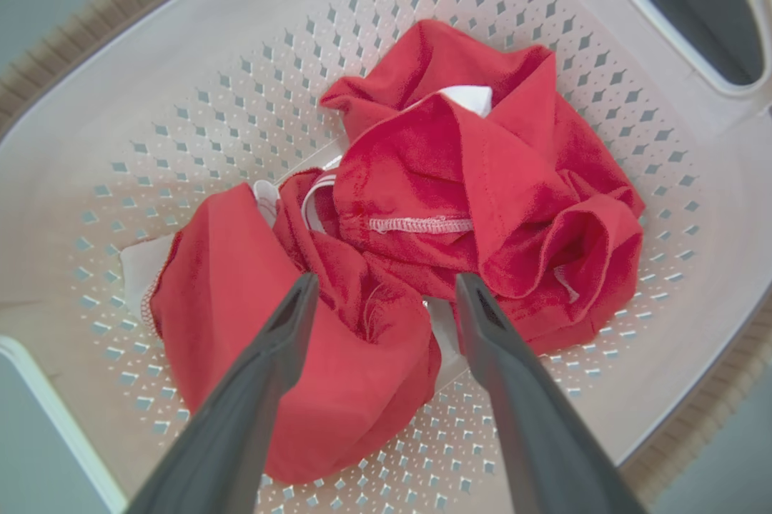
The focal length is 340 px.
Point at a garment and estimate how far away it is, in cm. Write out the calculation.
Pixel: (405, 222)
Edge pixels: (175, 379), (590, 129)
Size in pixels = √((590 − 175)² + (379 − 129)²) = 484 px
Actual size ≈ 25.6 cm
Distance from the camera = focal length × actual size / size in pixels = 340 × 25.6 / 484 = 18.0 cm
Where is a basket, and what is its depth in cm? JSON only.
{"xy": [154, 109], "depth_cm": 15.8}
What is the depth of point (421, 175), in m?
0.183
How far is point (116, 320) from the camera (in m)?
0.150
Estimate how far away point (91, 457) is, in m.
0.107
